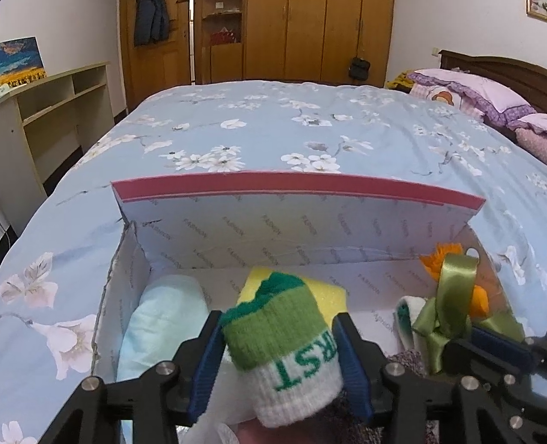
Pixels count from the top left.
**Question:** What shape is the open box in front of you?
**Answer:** The open box is rectangular.

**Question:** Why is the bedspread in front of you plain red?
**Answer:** It isn't; it's pale blue with white flowers.

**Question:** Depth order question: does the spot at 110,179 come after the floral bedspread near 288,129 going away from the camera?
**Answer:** No

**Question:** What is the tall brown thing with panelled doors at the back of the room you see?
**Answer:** A wooden wardrobe.

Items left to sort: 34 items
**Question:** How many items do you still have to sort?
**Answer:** 34 items.

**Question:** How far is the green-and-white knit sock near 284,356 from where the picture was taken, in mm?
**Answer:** 88 millimetres

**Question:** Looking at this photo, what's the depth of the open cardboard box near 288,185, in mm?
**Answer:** 157 millimetres

